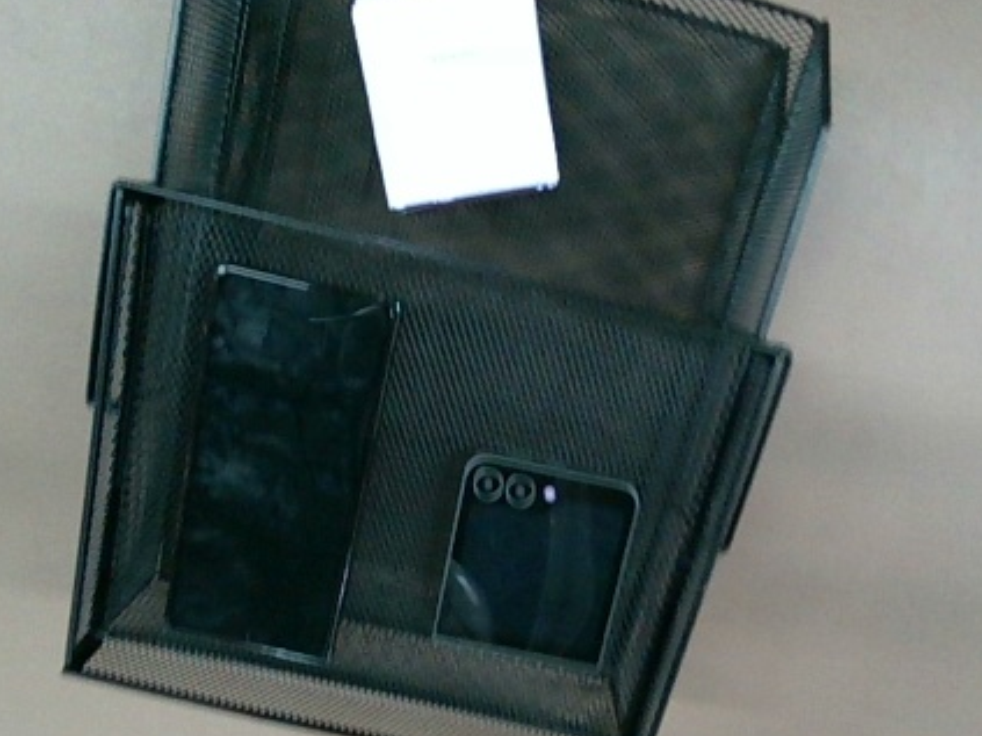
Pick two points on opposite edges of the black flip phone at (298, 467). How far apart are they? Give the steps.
Physical size ≈ 6.9 cm
Opposite edges: (191, 446), (364, 480)
Size in the image = √((364 − 191)² + (480 − 446)²) = 176 px
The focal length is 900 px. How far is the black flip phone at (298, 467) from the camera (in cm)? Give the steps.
Distance from the camera = focal length × physical size ÷ size in the image = 900 × 6.9 ÷ 176 = 35.3 cm
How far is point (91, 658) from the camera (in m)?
0.370
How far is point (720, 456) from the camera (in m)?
0.364
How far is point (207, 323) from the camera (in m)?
0.341
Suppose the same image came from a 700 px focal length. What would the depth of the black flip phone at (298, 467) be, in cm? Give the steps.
Distance from the camera = focal length × physical size ÷ size in the image = 700 × 6.9 ÷ 176 = 27.4 cm
